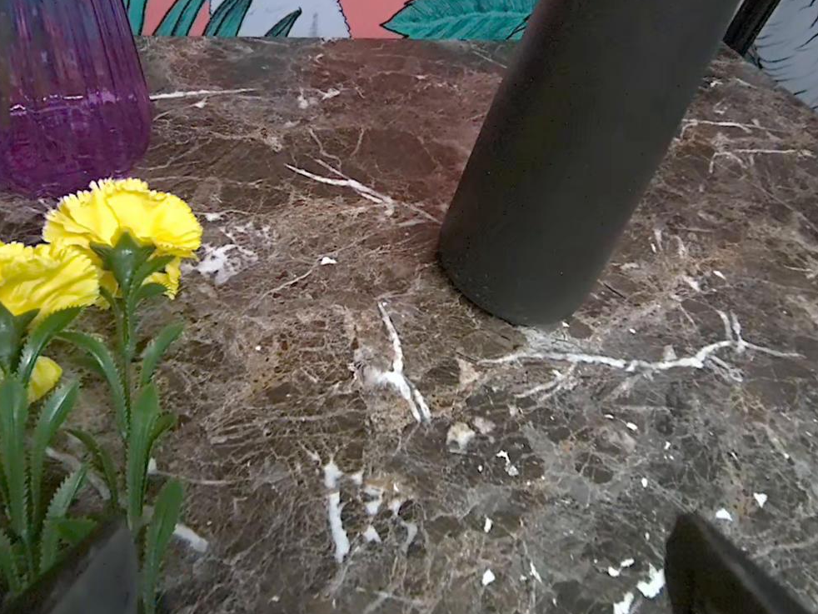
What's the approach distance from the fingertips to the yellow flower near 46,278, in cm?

Around 13.4 centimetres

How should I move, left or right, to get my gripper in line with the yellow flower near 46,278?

Left

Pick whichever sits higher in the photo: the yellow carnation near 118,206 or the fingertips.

The yellow carnation near 118,206

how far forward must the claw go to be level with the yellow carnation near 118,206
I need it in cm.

Around 17.2 centimetres

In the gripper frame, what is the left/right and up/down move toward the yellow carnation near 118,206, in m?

Left 0.127 metres; down 0.020 metres

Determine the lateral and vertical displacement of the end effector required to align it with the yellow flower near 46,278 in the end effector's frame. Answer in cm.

Left 14.3 centimetres; down 3.3 centimetres

